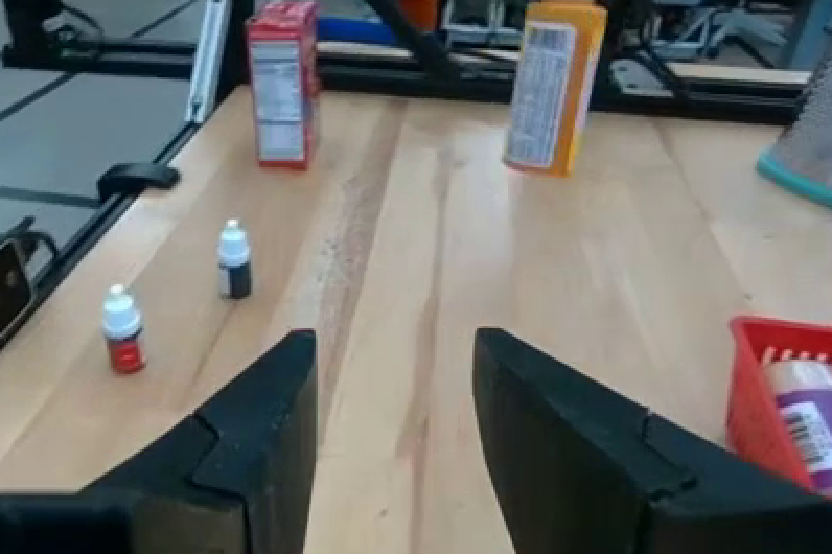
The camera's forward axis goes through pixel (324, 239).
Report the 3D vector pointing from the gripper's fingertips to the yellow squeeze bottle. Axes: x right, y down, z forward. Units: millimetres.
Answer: (95, -115, 184)
